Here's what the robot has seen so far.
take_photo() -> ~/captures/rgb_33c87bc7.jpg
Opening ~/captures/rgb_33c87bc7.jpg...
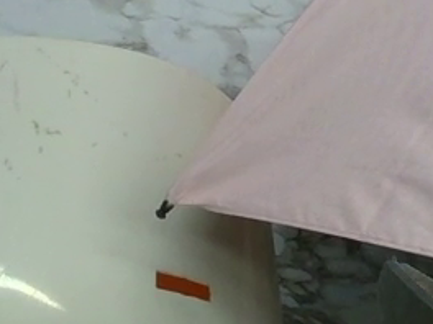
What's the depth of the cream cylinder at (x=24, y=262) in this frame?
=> 8.9 inches
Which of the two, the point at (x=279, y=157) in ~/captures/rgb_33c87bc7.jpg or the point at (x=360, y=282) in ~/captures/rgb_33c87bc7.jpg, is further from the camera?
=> The point at (x=360, y=282) in ~/captures/rgb_33c87bc7.jpg
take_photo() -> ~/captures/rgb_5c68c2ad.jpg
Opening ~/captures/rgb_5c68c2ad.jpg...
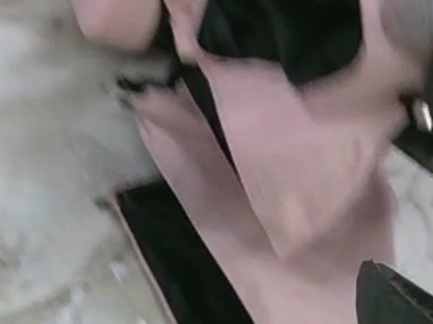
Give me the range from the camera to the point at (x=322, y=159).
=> 8.4 inches
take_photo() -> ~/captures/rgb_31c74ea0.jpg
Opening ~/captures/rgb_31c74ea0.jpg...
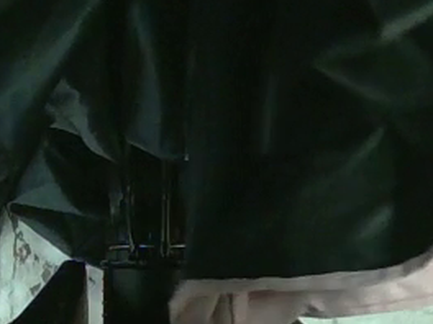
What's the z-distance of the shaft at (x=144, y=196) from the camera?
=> 4.3 inches
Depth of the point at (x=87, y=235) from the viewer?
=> 4.8 inches
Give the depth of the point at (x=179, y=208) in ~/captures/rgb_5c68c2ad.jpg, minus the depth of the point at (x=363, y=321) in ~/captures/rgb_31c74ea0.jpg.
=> 6.3 inches
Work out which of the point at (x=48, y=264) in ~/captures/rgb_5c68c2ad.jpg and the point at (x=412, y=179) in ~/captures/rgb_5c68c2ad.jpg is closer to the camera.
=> The point at (x=48, y=264) in ~/captures/rgb_5c68c2ad.jpg
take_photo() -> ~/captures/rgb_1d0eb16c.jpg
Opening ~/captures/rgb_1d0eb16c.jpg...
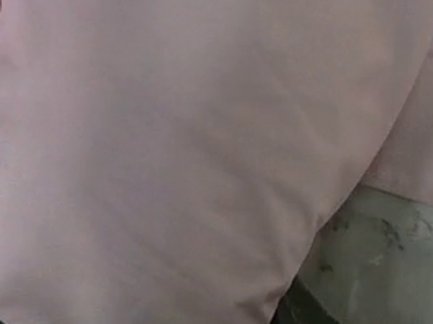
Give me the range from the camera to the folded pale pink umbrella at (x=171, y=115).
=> 3.7 inches
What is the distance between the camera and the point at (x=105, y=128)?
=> 3.8 inches
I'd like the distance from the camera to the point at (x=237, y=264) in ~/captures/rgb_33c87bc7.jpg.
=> 10.7 inches
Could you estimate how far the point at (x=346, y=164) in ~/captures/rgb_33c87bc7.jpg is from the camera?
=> 7.6 inches
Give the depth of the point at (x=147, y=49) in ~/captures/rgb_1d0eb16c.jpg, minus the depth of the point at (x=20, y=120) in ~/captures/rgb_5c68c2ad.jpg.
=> -8.1 inches
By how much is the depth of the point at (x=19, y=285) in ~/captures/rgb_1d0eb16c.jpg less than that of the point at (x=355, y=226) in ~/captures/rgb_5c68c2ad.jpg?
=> 7.7 inches
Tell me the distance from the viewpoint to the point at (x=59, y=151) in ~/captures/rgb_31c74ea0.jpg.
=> 4.7 inches
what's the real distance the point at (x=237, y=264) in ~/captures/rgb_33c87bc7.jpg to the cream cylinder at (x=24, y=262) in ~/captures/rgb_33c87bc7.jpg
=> 3.3 inches
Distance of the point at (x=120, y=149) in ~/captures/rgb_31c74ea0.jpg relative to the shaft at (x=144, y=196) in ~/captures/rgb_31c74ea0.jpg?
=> 0.3 inches
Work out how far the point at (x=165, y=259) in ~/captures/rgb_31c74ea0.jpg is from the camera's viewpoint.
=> 4.2 inches
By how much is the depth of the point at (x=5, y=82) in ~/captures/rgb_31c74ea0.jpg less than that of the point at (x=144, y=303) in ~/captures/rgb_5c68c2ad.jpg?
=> 8.5 inches
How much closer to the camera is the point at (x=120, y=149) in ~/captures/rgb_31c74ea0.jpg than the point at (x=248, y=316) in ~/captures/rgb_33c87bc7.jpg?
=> 6.2 inches
